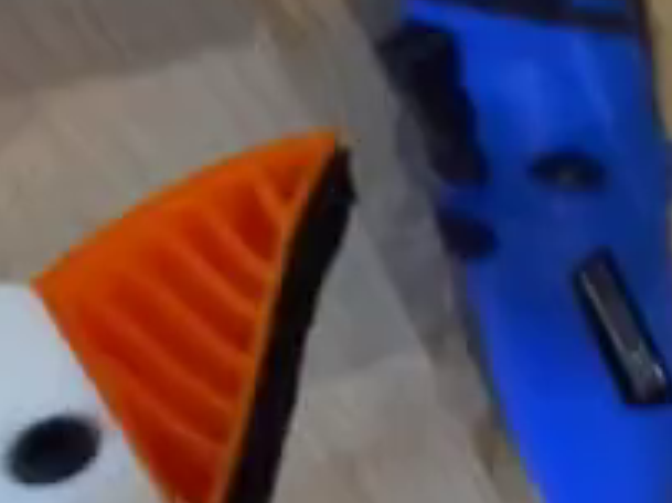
Which is the more faraway one, the blue screwdriver at (521,81) or pixel (435,368)?
Answer:
pixel (435,368)
Pixel (336,388) is how far from the camera (mm)? No need to be exact.
Answer:
around 278 millimeters
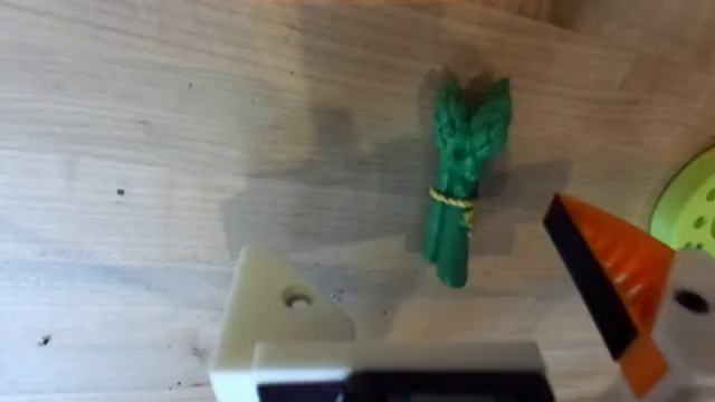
Which is the more faraway one, pixel (47,31) or the vegetable at (457,178)?
Answer:
the vegetable at (457,178)
The plain white holder at (279,324) is how far from the camera (mm)? No need to be exact.
Answer:
around 106 millimeters
